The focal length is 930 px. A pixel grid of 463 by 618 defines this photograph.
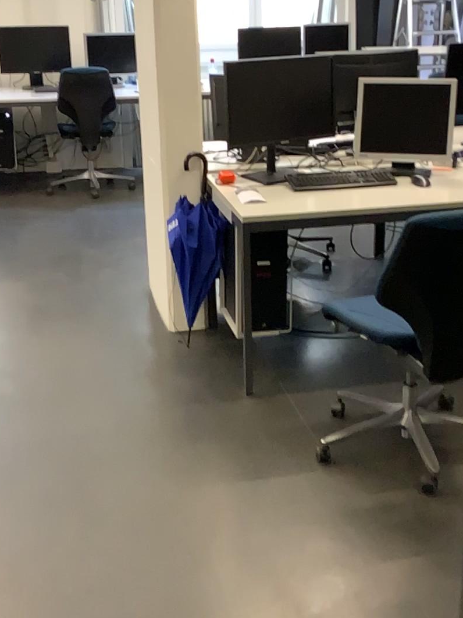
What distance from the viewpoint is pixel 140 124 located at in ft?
13.4

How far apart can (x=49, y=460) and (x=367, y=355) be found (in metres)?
1.43

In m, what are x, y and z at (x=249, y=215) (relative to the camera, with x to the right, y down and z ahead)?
(0.07, -0.36, 3.53)

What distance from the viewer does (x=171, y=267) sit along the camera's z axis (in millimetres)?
4191

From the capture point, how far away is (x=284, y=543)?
2.69 m

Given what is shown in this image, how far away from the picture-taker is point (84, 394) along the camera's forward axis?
3697mm

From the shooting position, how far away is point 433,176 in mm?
3912

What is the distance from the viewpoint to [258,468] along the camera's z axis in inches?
123

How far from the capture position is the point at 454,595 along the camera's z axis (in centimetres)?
245

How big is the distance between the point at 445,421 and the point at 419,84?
1.50m

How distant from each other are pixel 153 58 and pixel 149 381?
136 cm

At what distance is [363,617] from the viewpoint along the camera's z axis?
2366mm

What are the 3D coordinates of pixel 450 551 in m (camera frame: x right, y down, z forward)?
(0.62, 0.69, 2.63)

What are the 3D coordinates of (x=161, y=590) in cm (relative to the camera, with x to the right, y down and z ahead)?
(-18, 75, 250)

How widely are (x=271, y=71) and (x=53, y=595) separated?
2.37 metres

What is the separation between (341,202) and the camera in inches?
139
